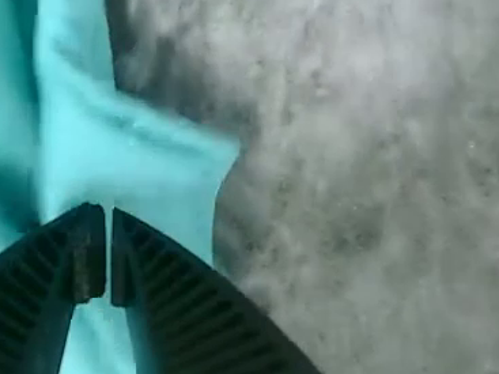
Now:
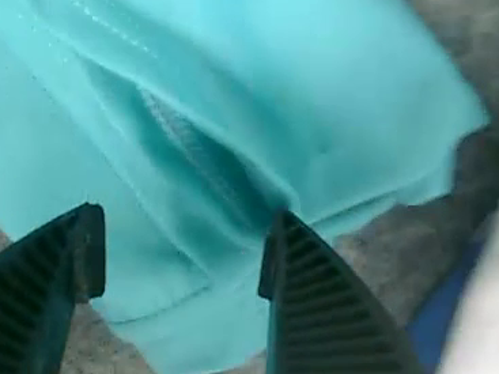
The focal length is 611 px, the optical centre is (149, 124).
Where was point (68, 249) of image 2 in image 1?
on the gripper
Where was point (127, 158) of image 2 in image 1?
out of view
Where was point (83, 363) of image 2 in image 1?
out of view
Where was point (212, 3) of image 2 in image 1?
out of view
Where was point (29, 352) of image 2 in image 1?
on the gripper
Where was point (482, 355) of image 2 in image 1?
out of view
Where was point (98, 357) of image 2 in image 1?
out of view
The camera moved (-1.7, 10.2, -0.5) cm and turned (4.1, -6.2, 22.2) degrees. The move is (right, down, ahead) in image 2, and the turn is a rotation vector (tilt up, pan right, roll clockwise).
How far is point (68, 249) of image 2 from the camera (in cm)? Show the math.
In image 1: it moves with the camera, so can't triangulate
Depth by eye: about 11.6 cm
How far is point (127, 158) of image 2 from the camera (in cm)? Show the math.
In image 1: out of view, so can't triangulate
Depth by eye: about 16.3 cm
